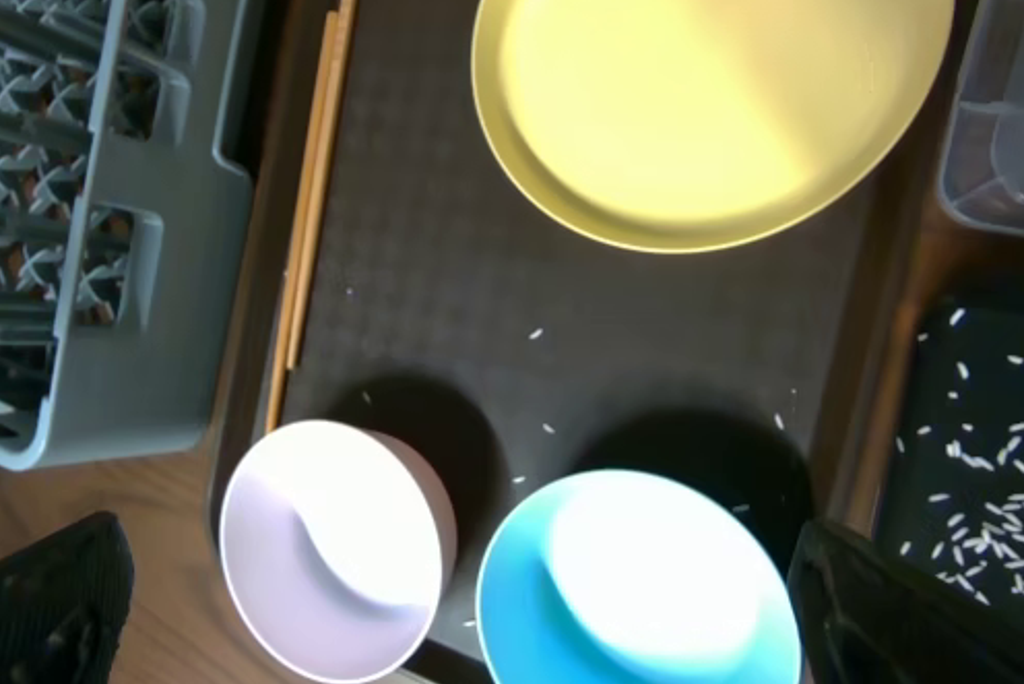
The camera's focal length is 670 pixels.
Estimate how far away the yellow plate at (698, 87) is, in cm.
26.5
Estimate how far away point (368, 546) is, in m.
0.349
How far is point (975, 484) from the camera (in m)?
0.248
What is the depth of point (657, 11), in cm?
29.5
